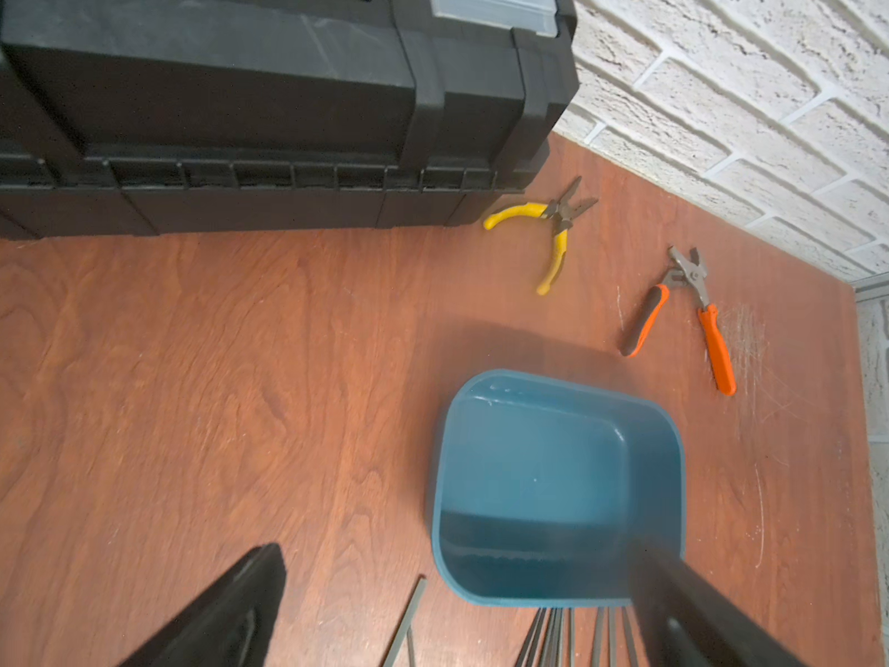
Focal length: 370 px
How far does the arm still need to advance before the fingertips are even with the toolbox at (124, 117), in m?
0.151
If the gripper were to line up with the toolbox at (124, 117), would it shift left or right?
left
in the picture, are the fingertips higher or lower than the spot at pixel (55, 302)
lower
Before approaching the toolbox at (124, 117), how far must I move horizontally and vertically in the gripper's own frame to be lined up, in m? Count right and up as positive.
-0.165, 0.098
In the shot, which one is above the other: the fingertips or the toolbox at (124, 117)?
the toolbox at (124, 117)
